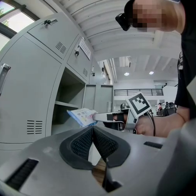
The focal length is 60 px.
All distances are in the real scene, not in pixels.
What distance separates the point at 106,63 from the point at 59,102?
5.21 m

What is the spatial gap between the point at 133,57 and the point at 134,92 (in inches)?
141.27

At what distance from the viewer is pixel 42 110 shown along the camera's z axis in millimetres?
181

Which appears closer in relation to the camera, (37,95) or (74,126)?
(37,95)

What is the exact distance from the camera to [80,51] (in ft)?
1.41

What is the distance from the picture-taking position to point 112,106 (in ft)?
1.50

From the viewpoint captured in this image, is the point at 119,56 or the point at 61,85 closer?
the point at 61,85

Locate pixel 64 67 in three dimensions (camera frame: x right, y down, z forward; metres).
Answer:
(-0.197, -0.184, 0.284)

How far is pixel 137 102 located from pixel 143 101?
0.067 feet

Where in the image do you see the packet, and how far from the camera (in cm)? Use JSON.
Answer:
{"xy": [81, 116], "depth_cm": 17.9}

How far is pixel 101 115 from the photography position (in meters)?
0.20

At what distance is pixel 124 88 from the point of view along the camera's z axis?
258.47 inches

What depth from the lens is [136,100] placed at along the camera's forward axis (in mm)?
162

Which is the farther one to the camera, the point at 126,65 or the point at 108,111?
the point at 126,65

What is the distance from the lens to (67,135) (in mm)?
59

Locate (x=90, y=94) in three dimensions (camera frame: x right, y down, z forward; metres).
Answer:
(-0.061, -0.035, 0.495)

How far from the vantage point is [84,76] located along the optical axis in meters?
0.49

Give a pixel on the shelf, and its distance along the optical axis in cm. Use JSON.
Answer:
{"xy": [68, 105], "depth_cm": 38.2}

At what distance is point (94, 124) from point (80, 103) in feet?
1.11
